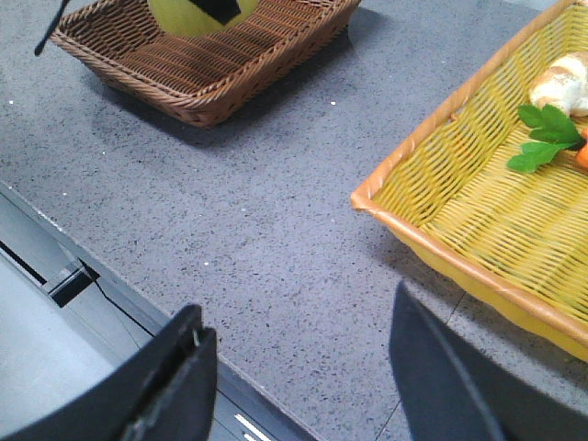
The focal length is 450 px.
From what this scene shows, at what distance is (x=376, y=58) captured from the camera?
0.56m

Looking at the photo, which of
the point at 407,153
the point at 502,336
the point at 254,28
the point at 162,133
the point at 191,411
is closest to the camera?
the point at 191,411

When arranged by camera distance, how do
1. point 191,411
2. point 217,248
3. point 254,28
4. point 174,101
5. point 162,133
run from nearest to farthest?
1. point 191,411
2. point 217,248
3. point 174,101
4. point 162,133
5. point 254,28

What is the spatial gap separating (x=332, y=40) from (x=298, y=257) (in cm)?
34.1

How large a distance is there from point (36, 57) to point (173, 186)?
0.32 meters

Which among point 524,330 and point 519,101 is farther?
point 519,101

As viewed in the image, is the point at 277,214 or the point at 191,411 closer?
the point at 191,411

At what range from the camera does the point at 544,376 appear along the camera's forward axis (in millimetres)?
300

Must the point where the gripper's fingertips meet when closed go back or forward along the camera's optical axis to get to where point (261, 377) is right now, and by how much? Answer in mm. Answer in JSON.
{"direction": "forward", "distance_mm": 190}

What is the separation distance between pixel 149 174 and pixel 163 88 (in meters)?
0.08

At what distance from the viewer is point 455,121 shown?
1.296 ft

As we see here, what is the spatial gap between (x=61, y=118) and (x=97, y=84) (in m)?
0.07

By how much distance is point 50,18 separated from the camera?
65.5 cm

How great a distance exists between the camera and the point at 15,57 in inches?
23.19

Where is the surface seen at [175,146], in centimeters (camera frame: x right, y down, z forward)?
(-11.9, -6.5, 46.5)

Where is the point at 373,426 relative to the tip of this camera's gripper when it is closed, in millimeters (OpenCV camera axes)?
(48, 103, 168)

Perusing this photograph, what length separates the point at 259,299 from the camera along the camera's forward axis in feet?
1.13

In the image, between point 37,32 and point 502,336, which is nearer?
point 502,336

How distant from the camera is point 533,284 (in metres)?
0.34

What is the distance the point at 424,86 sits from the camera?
0.52 meters

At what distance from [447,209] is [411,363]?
1.011ft

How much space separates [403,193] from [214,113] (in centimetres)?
20.6

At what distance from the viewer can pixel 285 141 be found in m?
0.46

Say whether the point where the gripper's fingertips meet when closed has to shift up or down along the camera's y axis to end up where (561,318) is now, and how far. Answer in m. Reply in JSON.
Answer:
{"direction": "down", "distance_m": 0.028}

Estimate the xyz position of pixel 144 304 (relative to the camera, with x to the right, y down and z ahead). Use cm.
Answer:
(-11.5, 7.4, 35.6)

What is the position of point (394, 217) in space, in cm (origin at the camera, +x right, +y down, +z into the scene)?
(6.9, 0.5, 30.1)

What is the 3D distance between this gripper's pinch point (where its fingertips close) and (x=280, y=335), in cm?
21.7
